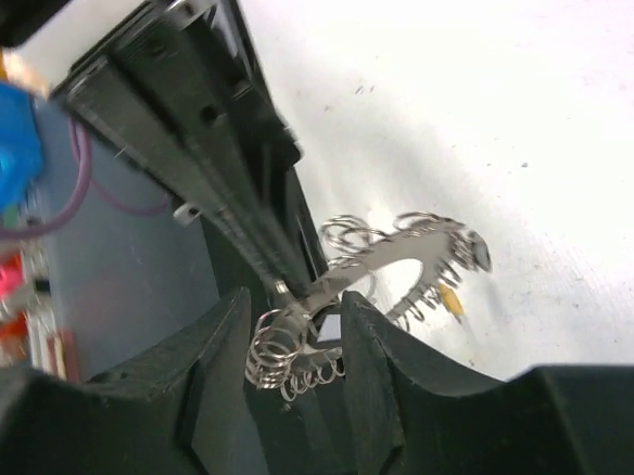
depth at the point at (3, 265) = 82.9 cm
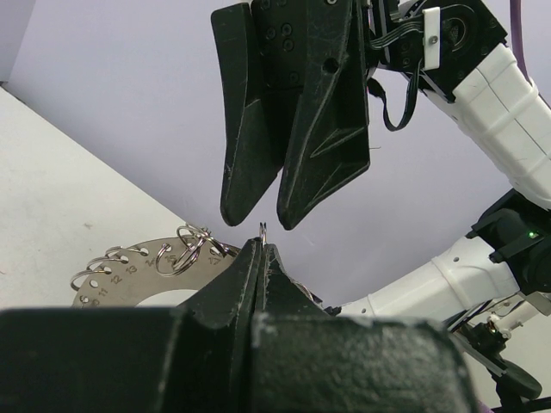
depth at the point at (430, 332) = 3.3 cm
